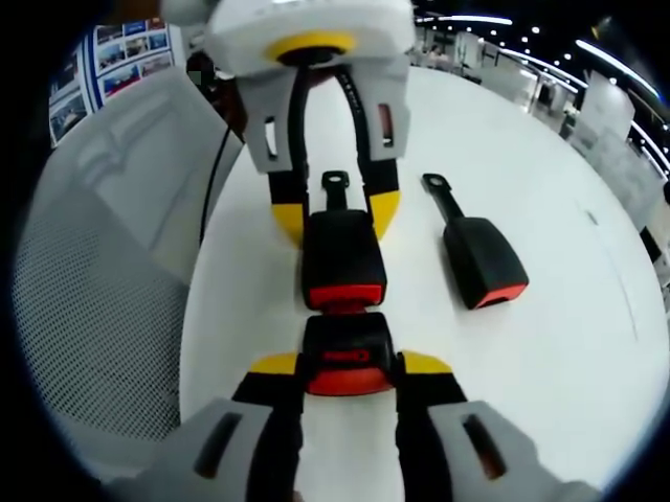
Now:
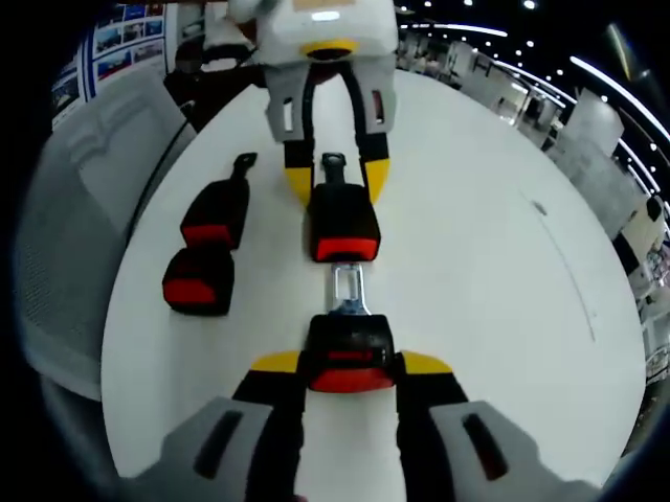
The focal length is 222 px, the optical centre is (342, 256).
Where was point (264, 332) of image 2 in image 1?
hidden
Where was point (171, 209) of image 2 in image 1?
[246, 245]
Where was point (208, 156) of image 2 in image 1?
hidden
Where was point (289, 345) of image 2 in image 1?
hidden
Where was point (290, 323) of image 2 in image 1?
hidden
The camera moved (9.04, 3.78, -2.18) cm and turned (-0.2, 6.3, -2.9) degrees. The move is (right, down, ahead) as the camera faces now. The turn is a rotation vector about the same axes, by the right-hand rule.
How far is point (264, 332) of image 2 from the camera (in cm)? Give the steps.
Same point in image 1: hidden, so can't triangulate
Depth ≈ 13.5 cm
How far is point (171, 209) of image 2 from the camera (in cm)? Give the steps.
Same point in image 1: (246, 245)
Lens distortion: too large to triangulate
Depth ≈ 18.9 cm
